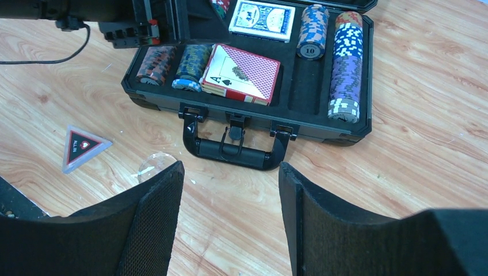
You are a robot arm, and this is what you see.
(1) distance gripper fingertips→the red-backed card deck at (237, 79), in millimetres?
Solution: 197
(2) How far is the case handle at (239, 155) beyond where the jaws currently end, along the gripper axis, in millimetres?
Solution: 111
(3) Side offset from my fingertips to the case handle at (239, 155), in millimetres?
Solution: right by 3
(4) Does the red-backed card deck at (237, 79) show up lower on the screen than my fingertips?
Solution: no
